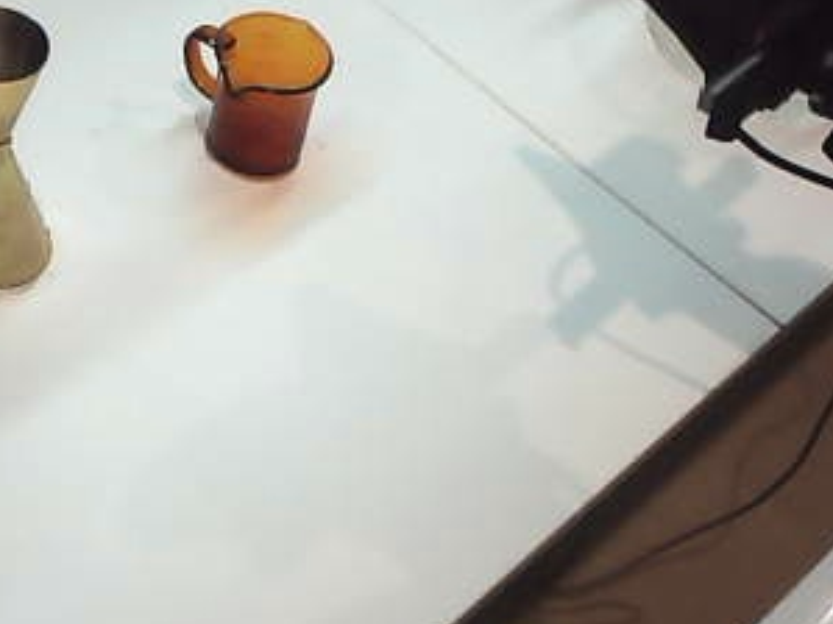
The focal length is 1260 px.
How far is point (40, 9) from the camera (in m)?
0.697
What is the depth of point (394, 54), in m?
0.725
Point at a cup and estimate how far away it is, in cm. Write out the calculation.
Location: (271, 57)
Endpoints: (247, 16), (288, 172)
Size in pixels = sqrt((288 - 247)^2 + (172 - 16)^2) = 161 px
Physical size ≈ 8.0 cm
Depth = focal length * physical size / size in pixels = 1260 * 8.0 / 161 = 62.6 cm
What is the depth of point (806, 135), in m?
0.741
